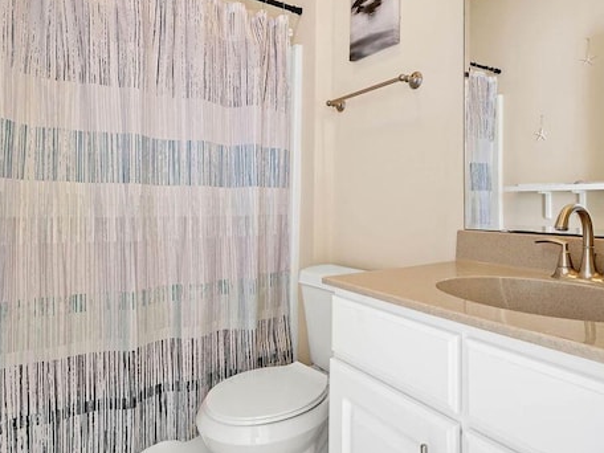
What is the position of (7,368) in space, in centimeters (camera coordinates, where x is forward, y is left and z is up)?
(128, 90, -44)

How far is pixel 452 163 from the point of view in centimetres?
127

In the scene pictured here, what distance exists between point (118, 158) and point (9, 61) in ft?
1.31

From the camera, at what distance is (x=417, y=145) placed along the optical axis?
4.53 ft

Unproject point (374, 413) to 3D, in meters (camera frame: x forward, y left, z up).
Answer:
(0.84, -0.16, -0.40)

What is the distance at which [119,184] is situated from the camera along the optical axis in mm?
1420

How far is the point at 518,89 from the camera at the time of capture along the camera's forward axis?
1098 millimetres

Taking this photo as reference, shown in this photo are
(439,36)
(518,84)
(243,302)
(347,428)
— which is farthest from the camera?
(243,302)

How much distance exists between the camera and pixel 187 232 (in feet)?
5.03

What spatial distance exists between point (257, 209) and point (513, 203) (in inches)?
38.4

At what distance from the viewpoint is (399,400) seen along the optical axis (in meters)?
0.78

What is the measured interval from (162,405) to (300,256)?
0.79 meters

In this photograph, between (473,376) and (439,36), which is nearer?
(473,376)

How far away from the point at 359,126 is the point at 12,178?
1.22 metres

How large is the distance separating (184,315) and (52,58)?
0.97 metres

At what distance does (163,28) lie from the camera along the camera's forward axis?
148 cm

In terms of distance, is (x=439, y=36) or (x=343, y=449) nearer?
(x=343, y=449)

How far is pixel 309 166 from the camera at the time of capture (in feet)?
5.88

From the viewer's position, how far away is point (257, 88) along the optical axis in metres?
1.66

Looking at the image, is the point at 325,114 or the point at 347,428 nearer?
the point at 347,428

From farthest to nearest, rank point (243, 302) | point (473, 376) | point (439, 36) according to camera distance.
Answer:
point (243, 302) → point (439, 36) → point (473, 376)

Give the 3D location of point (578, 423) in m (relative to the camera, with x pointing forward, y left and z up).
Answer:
(0.50, -0.37, -0.26)

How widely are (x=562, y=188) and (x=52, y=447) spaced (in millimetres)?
1726
